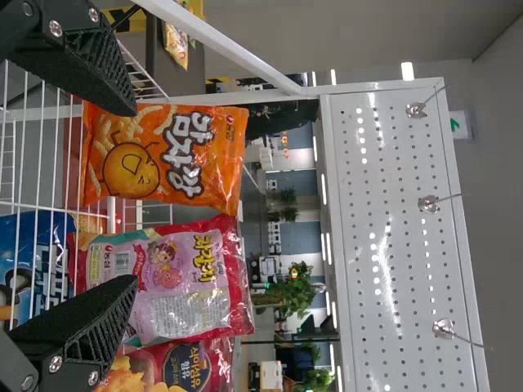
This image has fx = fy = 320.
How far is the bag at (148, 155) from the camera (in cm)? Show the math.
Real span ≈ 21.9 cm
Edge pixels: (82, 151), (241, 161)
Apparent span = √((241 - 82)² + (161 - 151)²) = 159 px
Depth = focal length · real span / apparent span = 320 · 21.9 / 159 = 44.1 cm
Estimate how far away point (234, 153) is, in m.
0.471
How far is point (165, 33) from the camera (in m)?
1.248
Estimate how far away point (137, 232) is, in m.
0.437
